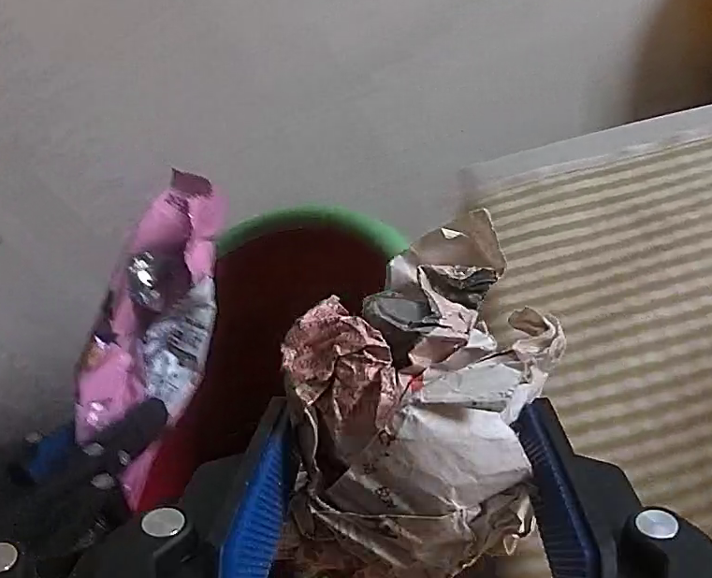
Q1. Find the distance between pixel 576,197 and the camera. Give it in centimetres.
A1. 29.6

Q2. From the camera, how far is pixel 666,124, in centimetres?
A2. 29.7

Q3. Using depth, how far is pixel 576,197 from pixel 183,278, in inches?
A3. 8.2

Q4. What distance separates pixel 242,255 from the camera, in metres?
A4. 0.368

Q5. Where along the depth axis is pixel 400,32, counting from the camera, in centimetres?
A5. 45.0

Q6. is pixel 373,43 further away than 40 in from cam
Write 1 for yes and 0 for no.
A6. 0

